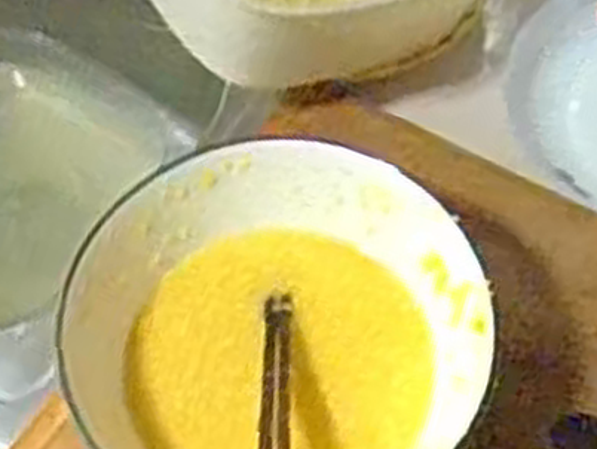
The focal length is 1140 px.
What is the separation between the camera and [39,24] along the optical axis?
2.844 feet

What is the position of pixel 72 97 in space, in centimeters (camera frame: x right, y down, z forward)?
(-17.5, -9.8, 88.6)

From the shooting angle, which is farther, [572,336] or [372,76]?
[372,76]

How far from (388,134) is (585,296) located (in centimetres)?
14.5

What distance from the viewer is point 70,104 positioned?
0.885 m

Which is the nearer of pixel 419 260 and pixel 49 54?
pixel 419 260

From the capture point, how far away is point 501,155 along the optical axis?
25.31 inches

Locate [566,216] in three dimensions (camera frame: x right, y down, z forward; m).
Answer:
(0.146, -0.004, 0.621)

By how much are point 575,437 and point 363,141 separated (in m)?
0.204

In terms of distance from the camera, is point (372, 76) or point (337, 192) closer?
point (337, 192)

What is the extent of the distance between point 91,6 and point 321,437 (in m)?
0.472

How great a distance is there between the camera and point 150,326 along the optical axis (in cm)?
55.6

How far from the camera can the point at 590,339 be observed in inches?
22.58

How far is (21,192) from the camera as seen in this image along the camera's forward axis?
874 millimetres

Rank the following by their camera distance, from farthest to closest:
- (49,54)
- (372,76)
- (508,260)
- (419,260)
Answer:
(49,54), (372,76), (508,260), (419,260)

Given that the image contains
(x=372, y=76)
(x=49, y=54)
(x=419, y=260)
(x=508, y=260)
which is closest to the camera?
(x=419, y=260)

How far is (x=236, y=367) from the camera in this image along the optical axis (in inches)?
21.19

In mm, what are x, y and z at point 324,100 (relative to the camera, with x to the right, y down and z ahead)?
(15, -72, 668)

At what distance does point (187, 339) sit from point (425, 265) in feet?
0.392

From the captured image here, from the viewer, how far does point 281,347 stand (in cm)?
53.5

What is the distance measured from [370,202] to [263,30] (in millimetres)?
135

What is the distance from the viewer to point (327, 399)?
1.767 feet

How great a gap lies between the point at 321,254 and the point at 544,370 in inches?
4.95
